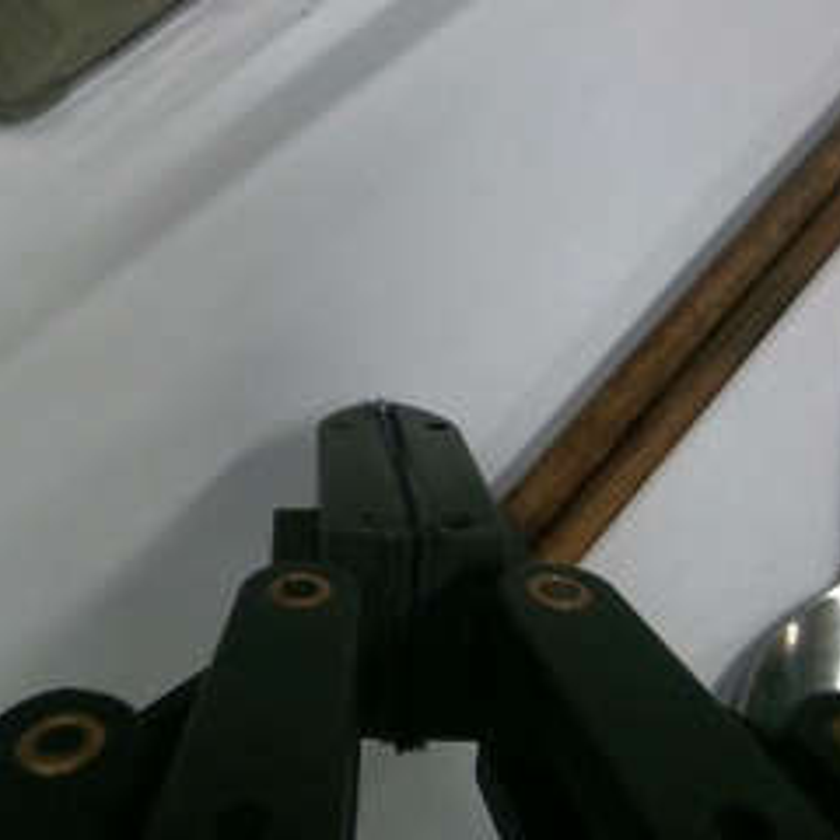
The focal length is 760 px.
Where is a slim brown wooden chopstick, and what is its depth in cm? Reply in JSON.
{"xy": [610, 446], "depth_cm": 11.6}
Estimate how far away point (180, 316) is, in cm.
12.3
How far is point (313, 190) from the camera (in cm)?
12.7
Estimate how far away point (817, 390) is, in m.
0.117
